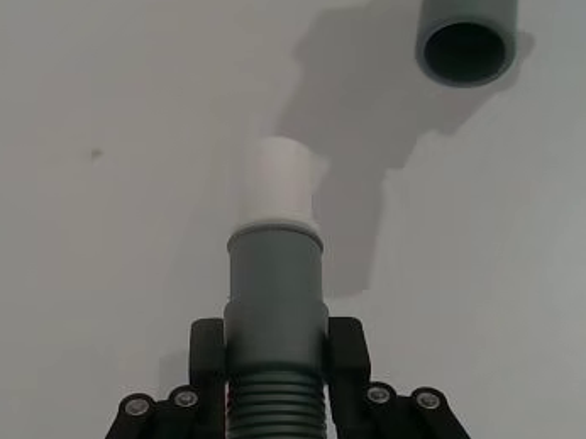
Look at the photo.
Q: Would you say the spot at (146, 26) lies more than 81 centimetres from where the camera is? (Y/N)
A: N
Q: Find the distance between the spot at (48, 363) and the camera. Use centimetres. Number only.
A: 22.9
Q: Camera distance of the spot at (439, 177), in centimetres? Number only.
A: 27.4
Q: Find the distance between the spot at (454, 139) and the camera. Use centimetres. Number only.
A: 28.4
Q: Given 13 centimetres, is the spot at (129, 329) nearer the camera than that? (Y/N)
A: N
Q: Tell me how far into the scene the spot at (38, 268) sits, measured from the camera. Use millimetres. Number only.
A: 250
